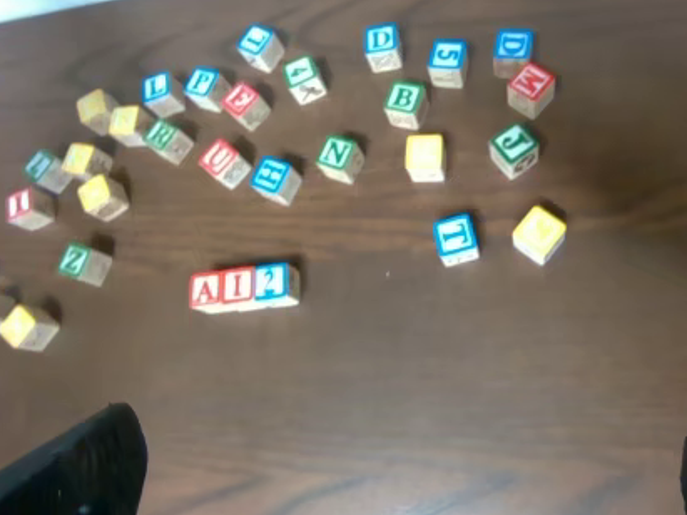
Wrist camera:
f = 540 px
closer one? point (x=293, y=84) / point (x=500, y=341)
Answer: point (x=500, y=341)
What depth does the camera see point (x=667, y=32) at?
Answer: about 44.6 cm
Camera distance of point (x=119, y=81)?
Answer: about 63.0 cm
